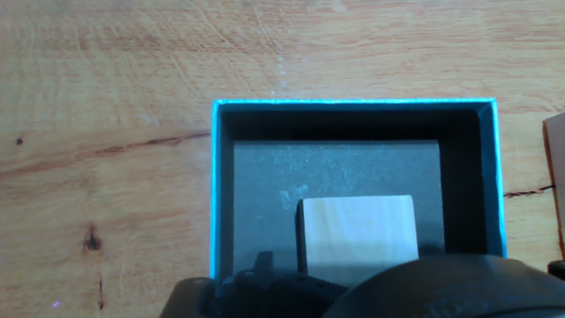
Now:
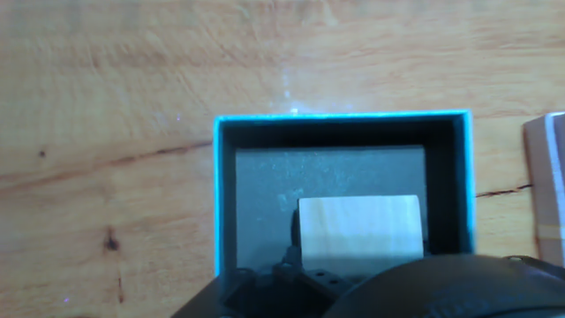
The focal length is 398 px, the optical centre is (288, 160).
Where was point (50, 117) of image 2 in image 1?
[31, 102]
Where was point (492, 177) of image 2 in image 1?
[511, 177]
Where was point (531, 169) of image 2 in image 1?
[552, 168]
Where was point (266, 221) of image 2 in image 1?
[265, 219]
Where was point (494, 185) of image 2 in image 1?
[513, 185]
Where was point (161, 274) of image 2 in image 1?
[148, 277]
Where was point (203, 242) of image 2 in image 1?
[195, 242]
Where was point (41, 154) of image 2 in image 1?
[19, 141]
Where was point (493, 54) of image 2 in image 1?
[511, 46]
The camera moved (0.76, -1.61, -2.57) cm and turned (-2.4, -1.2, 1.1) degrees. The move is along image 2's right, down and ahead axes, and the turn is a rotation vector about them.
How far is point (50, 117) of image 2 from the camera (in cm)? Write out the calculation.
Match in image 1: (31, 102)
Lens distortion: small
Corrected for the turn = (31, 102) rotated by (2.4, 1.2, -1.1) degrees = (40, 91)
Disparity in y = 91 − 117 = -26 px
Pixels from centre = 91 − 160 = -69 px
Depth = (focal length × move down − pixels from centre × move ahead) ÷ disparity = (398 × (-1.61) − (-69) × (-2.57)) ÷ (-26) = (-640.78 − 177.33) ÷ (-26) = -818.11 ÷ (-26) = 31.5 cm
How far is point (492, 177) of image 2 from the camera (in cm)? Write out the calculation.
Match in image 1: (511, 177)
Lens distortion: small
Corrected for the turn = (511, 177) rotated by (2.4, 1.2, -1.1) degrees = (522, 156)
Disparity in x = 522 − 492 = 30 px
Pixels from centre = 522 − 288 = 234 px
Depth = (focal length × move right − pixels from centre × move ahead) ÷ disparity = (398 × 0.76 − 234 × (-2.57)) ÷ 30 = (302.48 − (-601.38)) ÷ 30 = 903.86 ÷ 30 = 30.1 cm
